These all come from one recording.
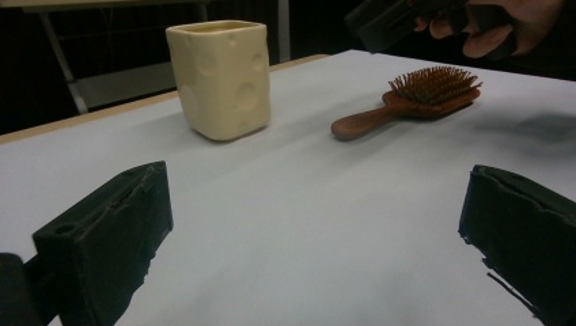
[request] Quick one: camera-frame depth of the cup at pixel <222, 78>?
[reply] 280 mm
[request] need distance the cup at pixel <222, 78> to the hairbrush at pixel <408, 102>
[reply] 231 mm
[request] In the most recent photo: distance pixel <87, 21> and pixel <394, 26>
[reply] 1723 mm
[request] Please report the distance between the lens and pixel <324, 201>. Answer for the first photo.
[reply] 232 mm
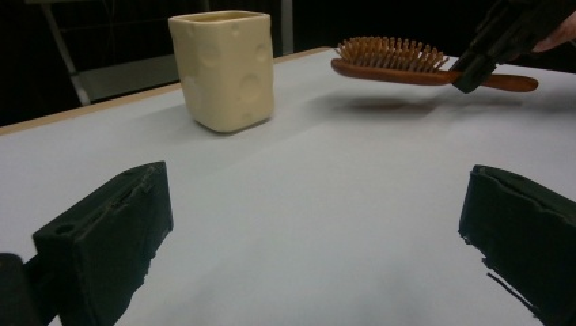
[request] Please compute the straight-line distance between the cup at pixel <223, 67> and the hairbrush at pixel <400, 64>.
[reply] 189 mm
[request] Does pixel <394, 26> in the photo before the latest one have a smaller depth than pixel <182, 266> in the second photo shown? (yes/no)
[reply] no
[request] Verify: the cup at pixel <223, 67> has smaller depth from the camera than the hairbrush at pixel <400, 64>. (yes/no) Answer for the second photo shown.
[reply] yes
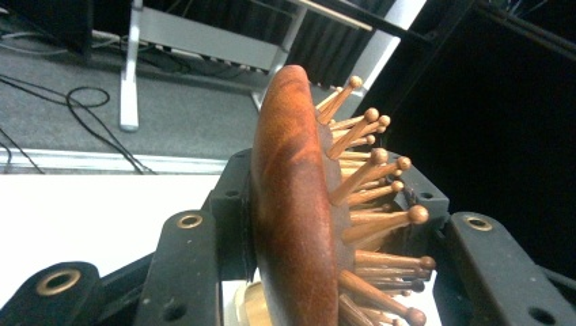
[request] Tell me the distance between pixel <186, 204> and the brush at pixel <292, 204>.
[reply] 314 mm
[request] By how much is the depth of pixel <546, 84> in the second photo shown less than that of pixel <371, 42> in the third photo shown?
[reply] 1858 mm
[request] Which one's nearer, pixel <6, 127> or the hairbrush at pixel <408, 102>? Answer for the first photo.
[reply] the hairbrush at pixel <408, 102>
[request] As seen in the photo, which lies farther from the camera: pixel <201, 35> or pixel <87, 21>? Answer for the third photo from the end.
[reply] pixel <87, 21>
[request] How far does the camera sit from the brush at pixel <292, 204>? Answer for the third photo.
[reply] 66 mm
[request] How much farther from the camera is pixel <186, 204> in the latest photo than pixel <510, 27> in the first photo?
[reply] 87 mm
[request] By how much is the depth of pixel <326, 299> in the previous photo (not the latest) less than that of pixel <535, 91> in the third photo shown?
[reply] 842 mm
